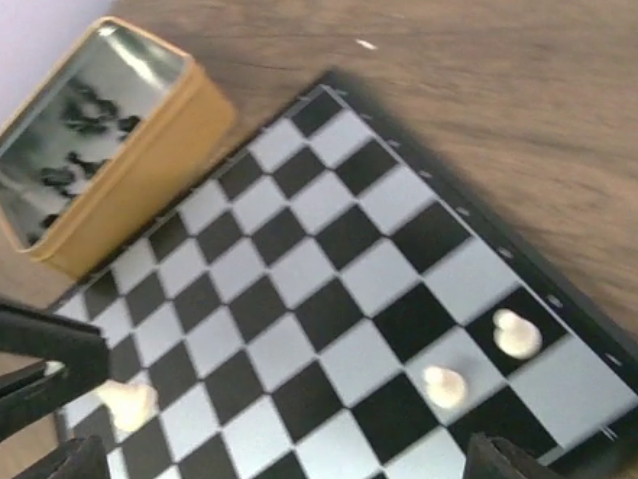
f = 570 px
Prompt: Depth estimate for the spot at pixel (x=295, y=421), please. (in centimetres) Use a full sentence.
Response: The spot at pixel (x=295, y=421) sits 26.4cm from the camera.

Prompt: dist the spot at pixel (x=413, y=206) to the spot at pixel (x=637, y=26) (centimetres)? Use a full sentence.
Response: The vector from the spot at pixel (x=413, y=206) to the spot at pixel (x=637, y=26) has a length of 14.9cm.

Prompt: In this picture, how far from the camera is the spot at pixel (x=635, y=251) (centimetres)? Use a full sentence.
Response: From where the picture was taken, the spot at pixel (x=635, y=251) is about 25.1cm away.

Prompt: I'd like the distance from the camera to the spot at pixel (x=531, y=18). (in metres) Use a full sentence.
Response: The distance from the camera to the spot at pixel (x=531, y=18) is 0.344m.

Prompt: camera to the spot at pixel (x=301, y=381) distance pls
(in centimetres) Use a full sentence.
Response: The spot at pixel (x=301, y=381) appears at a camera distance of 27.3cm.

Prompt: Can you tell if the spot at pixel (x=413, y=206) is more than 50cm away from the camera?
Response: No

